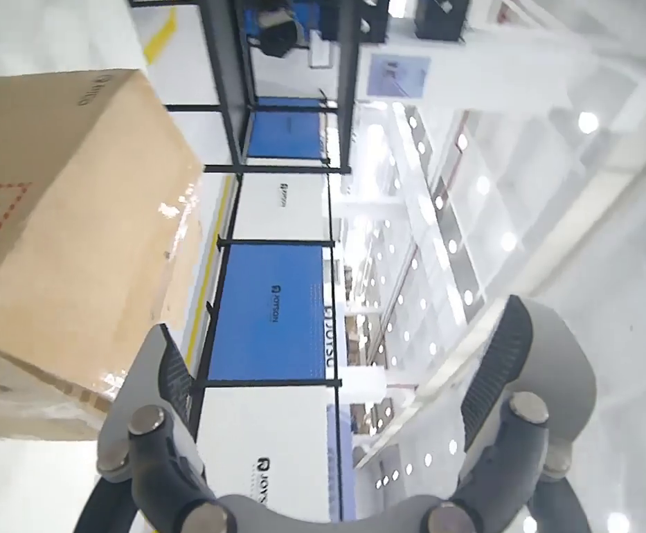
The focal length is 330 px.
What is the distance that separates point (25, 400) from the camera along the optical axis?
0.793ft

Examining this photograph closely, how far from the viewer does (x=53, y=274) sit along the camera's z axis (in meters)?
0.228

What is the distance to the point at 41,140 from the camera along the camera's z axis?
0.256 metres

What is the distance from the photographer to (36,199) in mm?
217

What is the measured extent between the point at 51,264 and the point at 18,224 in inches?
1.34

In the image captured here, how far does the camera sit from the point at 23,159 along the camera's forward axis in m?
0.243

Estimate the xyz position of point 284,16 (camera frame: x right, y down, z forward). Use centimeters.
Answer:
(-5.6, -33.4, 45.8)

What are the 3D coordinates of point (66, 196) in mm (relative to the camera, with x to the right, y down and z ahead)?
(-183, -48, 240)

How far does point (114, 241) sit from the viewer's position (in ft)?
0.951

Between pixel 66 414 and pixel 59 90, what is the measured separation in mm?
284

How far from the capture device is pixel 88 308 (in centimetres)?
25.8

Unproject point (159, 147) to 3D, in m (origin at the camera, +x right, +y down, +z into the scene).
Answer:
(-0.176, -0.122, 0.363)

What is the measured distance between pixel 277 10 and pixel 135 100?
0.253 metres

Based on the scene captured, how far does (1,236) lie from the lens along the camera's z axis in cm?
19.6

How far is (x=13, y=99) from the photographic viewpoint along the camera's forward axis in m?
0.296

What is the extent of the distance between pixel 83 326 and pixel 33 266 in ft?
0.200
